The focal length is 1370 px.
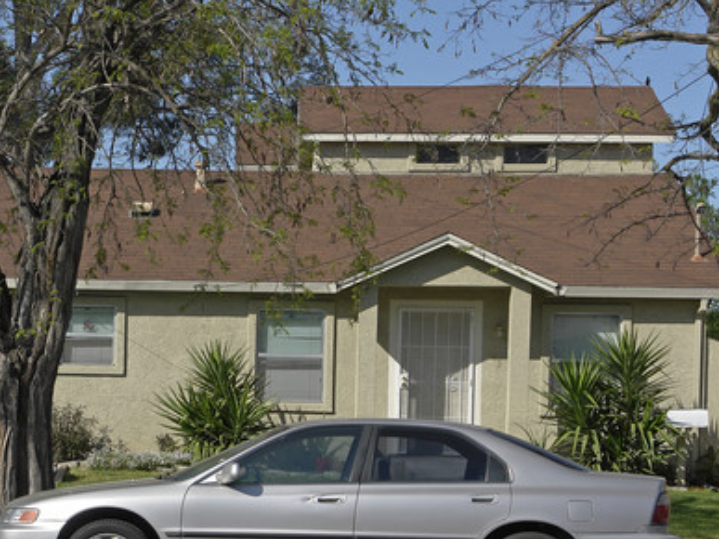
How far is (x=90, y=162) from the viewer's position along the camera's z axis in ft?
37.3

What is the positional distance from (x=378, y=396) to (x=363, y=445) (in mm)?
10041

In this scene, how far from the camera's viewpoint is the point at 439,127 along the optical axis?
24286 millimetres

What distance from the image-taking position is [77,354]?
20.4 m

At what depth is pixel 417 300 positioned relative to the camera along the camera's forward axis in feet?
67.0

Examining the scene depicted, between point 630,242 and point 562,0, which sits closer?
point 562,0

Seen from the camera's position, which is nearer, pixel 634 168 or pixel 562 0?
pixel 562 0

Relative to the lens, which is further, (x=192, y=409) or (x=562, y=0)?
(x=192, y=409)

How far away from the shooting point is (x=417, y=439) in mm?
9985

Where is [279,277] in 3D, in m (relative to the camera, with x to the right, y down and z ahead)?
(-1.12, 0.12, 19.26)

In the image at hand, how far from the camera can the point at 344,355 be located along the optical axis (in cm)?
2022

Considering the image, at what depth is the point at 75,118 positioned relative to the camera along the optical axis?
35.0ft

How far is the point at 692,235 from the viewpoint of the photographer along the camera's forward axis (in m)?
21.4

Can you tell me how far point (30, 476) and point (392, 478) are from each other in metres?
3.54

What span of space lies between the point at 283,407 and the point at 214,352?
58.4 inches

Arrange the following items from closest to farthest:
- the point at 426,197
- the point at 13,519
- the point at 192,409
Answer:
the point at 13,519 → the point at 192,409 → the point at 426,197

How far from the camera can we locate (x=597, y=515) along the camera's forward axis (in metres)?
9.66

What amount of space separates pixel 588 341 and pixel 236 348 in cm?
512

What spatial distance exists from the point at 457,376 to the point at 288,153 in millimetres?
10302

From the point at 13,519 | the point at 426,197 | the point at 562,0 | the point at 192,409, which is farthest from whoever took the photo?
the point at 426,197

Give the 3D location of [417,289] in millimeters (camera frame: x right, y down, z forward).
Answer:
(841, 286, 20255)

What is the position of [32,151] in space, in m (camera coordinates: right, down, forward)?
(-2.67, -0.97, 11.11)

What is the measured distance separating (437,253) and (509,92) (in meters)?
8.06
